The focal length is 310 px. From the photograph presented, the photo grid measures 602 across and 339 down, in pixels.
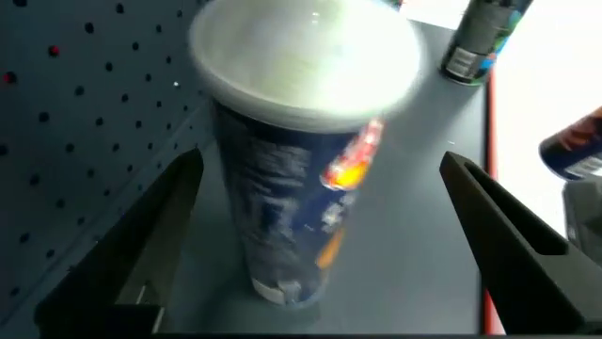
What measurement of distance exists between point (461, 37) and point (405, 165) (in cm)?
19.5

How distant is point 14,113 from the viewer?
0.531 feet

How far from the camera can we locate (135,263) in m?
0.074

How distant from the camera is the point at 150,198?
0.094 m

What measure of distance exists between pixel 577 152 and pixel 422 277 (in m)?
0.266

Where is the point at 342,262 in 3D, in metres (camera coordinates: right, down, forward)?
(0.037, 0.074, 0.266)

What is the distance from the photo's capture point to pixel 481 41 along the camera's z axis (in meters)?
0.375

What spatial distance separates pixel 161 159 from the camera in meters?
0.283

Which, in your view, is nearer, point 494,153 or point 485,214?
point 485,214

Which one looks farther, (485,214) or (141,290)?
(485,214)

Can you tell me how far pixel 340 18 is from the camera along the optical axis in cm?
9.4

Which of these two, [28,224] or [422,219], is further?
[422,219]

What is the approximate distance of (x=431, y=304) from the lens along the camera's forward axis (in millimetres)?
245

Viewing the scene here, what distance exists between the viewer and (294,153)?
0.101 metres

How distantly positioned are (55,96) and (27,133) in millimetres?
26

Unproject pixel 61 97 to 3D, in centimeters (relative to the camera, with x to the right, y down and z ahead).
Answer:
(-14.2, -4.8, 18.2)

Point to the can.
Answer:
(301, 188)
